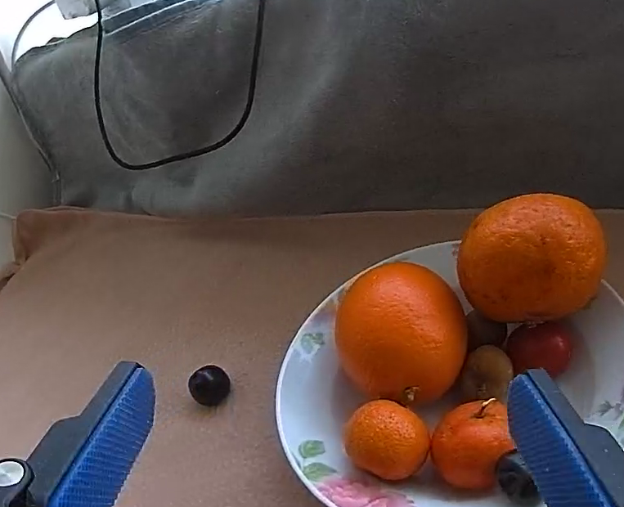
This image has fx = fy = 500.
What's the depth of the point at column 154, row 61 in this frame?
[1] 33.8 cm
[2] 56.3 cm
[1] 33.8 cm
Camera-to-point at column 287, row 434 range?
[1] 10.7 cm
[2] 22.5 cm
[2] 22.5 cm
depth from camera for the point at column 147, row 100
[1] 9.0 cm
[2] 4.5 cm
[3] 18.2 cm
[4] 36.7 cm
[4] 36.7 cm
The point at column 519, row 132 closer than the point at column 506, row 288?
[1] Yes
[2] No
[2] No
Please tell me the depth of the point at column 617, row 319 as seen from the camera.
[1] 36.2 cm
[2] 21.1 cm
[2] 21.1 cm
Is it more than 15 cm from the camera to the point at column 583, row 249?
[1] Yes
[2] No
[1] Yes
